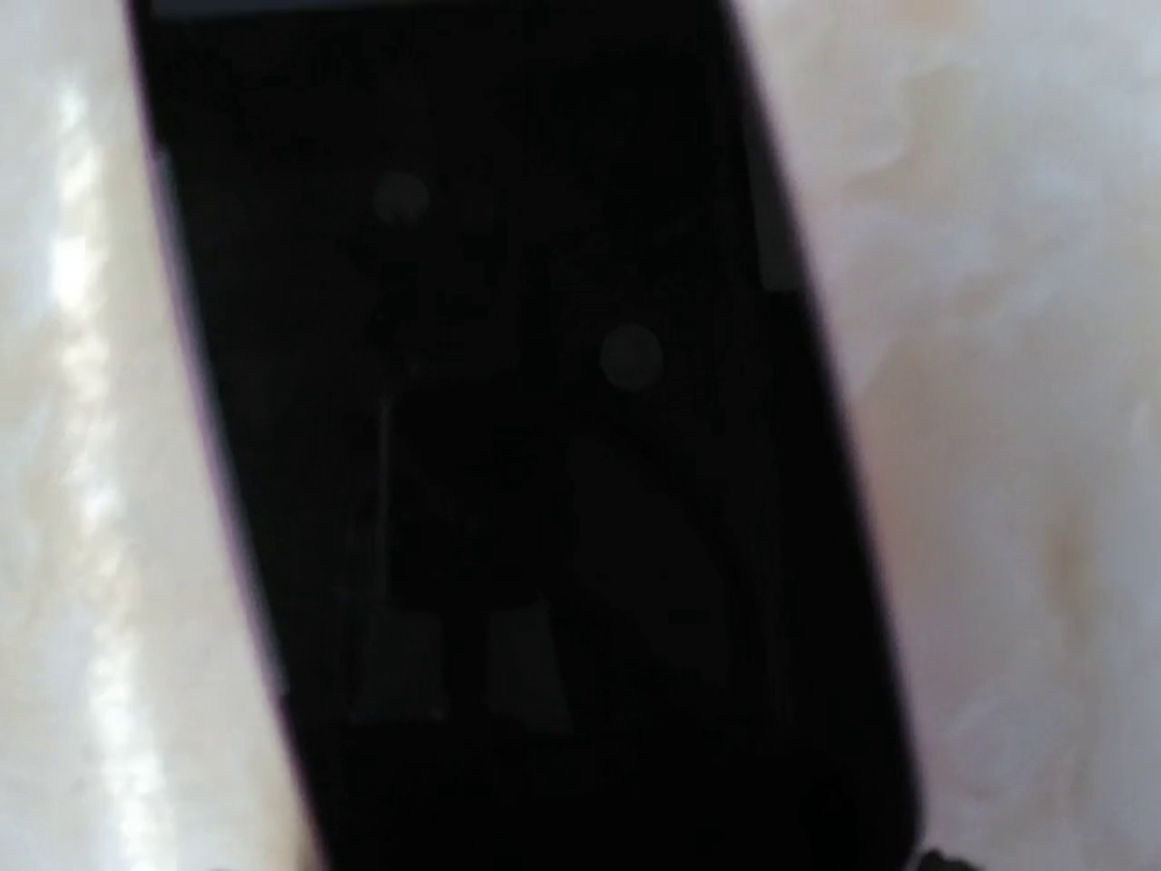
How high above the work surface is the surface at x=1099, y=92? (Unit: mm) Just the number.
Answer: 0
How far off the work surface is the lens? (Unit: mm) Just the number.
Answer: 109
